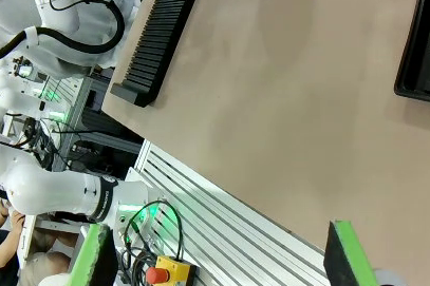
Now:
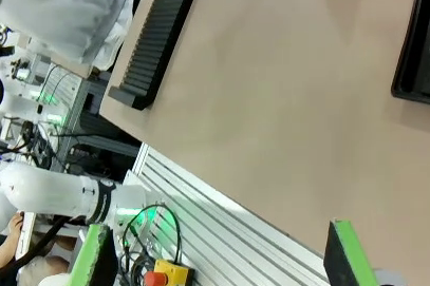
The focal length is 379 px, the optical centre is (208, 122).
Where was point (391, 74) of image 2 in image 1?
[394, 72]
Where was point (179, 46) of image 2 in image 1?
[182, 44]
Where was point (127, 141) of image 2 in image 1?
[129, 138]
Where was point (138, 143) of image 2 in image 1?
[140, 139]
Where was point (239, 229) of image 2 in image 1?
[241, 226]
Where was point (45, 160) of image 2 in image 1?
[47, 157]
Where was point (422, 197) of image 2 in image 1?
[424, 195]
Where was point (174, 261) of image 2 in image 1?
[176, 257]
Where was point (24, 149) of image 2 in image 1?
[26, 145]
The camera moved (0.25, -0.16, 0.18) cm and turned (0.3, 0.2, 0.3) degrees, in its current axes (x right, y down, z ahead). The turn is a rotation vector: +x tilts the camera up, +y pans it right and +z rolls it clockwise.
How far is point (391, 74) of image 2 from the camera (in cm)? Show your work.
Same point in image 1: (394, 72)
Lens distortion: too large to triangulate
Depth ≈ 42.5 cm
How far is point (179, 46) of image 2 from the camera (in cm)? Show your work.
Same point in image 1: (182, 44)
Lens distortion: small
Corrected for the turn = (182, 44) rotated by (-0.3, -0.2, -0.3) degrees = (180, 46)
Disparity in x = 180 − 179 = 1 px, too small to triangulate
Depth ≈ 85.6 cm
